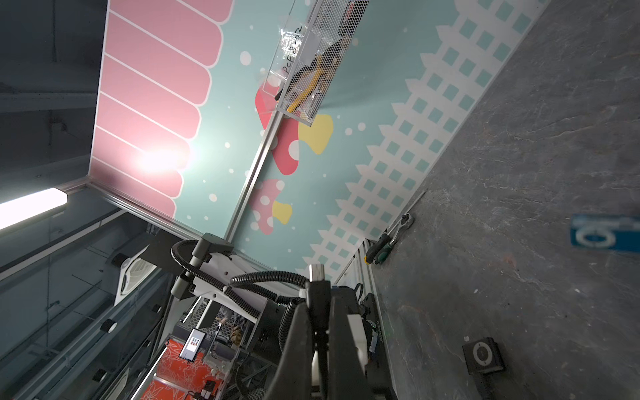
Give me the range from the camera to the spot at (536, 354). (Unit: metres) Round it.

0.23 m

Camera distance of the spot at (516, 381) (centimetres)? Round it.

23 cm

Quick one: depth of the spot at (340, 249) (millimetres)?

774 mm

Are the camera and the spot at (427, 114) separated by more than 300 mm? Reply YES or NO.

YES

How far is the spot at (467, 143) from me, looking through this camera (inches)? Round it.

19 in

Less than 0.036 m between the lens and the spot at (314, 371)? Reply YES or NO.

NO

